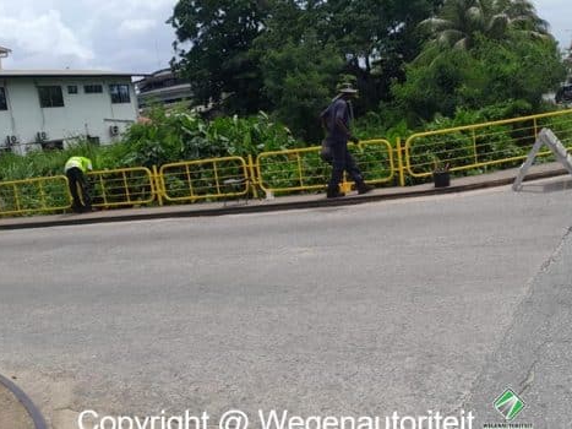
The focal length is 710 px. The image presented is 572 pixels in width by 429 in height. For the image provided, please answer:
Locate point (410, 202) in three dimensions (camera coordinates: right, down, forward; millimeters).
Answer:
(2266, -212, 12818)

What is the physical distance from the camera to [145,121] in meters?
22.6

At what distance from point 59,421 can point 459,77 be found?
20.4 m

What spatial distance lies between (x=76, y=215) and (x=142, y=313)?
36.3 feet

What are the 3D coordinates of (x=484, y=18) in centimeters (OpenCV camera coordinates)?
(1005, -991, 3558)

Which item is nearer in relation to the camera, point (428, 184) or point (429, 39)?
point (428, 184)

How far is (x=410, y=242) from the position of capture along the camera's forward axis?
925cm

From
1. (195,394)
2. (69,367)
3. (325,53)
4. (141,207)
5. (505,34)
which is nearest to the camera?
(195,394)

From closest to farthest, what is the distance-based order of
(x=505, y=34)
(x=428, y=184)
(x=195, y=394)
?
(x=195, y=394), (x=428, y=184), (x=505, y=34)

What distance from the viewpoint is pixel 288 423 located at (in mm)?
4540

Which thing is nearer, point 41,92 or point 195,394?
point 195,394

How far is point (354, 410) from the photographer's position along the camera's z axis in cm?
455

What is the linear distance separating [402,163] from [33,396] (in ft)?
33.9

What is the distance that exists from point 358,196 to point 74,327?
24.9 ft

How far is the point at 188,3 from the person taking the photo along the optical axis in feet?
172

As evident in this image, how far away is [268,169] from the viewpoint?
53.8 feet

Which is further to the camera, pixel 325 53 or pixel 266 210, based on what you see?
pixel 325 53

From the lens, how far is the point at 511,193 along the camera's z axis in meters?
12.1

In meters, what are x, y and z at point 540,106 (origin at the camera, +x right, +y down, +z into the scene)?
(7.15, -3.05, 19.63)

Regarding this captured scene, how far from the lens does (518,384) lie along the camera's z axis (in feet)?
14.7

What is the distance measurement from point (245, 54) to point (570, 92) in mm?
25859

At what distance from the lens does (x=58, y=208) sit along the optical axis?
18.8m

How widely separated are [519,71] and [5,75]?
30455mm
